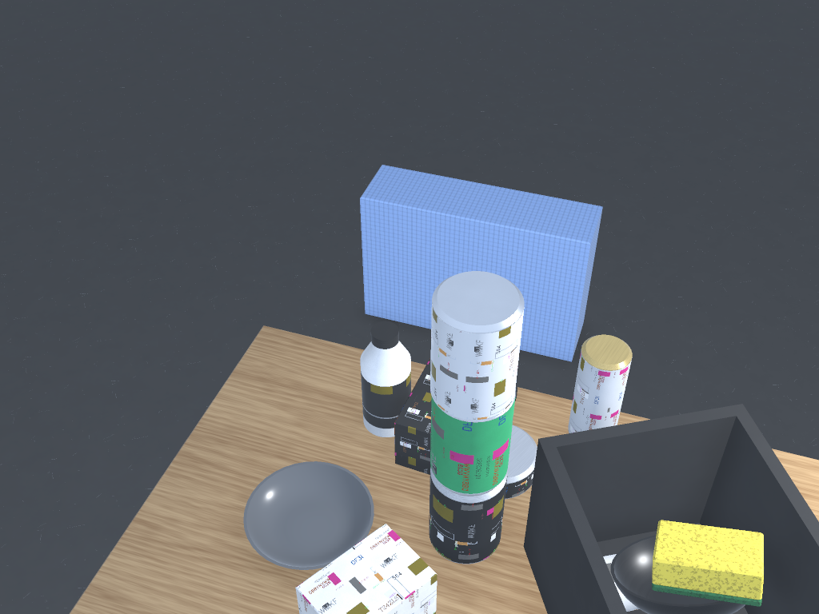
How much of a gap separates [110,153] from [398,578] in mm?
2819

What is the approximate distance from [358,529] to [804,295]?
2.114m

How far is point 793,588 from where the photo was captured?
2.653ft

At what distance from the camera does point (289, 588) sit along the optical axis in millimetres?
922

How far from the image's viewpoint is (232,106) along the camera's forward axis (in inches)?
137.47

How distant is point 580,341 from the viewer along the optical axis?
100.28 inches

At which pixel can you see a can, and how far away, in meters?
(600, 383), 0.979 meters

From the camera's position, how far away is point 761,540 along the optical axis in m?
0.776

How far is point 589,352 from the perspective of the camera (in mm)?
977

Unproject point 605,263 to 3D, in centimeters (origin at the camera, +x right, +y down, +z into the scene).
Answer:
(58.5, -13.0, 279.8)

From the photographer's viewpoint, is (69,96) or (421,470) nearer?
(421,470)

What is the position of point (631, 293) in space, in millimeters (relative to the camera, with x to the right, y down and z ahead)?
(640, -38, 2695)

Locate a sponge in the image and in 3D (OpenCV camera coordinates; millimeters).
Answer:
(709, 563), at (242, 208, 757)

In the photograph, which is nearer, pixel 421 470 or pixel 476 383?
pixel 476 383

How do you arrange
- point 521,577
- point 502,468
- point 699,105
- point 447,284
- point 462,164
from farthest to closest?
point 699,105, point 462,164, point 521,577, point 502,468, point 447,284

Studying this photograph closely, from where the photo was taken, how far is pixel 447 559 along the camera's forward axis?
94.1cm

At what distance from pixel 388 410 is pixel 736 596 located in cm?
41.9

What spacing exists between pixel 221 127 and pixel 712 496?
2764mm

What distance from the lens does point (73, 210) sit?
3.003 metres
